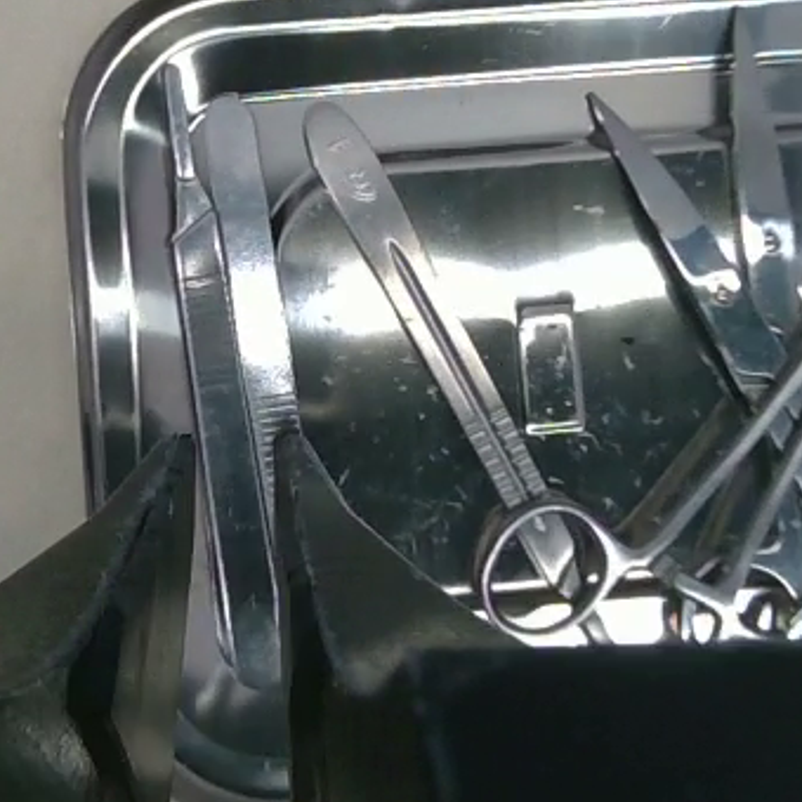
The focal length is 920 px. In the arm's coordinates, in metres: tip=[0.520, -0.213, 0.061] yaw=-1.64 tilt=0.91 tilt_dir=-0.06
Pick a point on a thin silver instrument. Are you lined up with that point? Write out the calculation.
Thin silver instrument: at (241, 572)
Where the gripper would land, going straight down: (244, 433)
Error right in the picture ~ 0.000 m
Error up in the picture ~ -0.027 m
Picture right, in the arm's axes = (cos(yaw), sin(yaw)) = (cos(-1.64), sin(-1.64)) = (-0.069, -0.998)
Picture up, in the arm's axes = (-sin(yaw), cos(yaw)) = (0.998, -0.069)
Move = error right * picture right + error up * picture up = 0.000 * (-0.069, -0.998) + (-0.027) * (0.998, -0.069) = (-0.027, 0.002) m
Target = tip + move = (0.520, -0.213) + (-0.027, 0.002) = (0.493, -0.211) m
Length of the move = sqrt((-0.027)**2 + 0.002**2) = 0.027 m
Lined up (within 0.02 m)? 0.027 >= 0.02, so no
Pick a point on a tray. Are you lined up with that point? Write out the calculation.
Tray: at (463, 64)
Where the gripper would land, going straight down: (244, 433)
Error right in the picture ~ 0.044 m
Error up in the picture ~ 0.074 m
Picture right, in the arm's axes = (cos(yaw), sin(yaw)) = (cos(-1.64), sin(-1.64)) = (-0.069, -0.998)
Picture up, in the arm's axes = (-sin(yaw), cos(yaw)) = (0.998, -0.069)
Move = error right * picture right + error up * picture up = 0.044 * (-0.069, -0.998) + 0.074 * (0.998, -0.069) = (0.071, -0.049) m
Target = tip + move = (0.520, -0.213) + (0.071, -0.049) = (0.591, -0.262) m
Length of the move = sqrt(0.071**2 + (-0.049)**2) = 0.086 m
Lined up (within 0.02 m)? 0.086 >= 0.02, so no
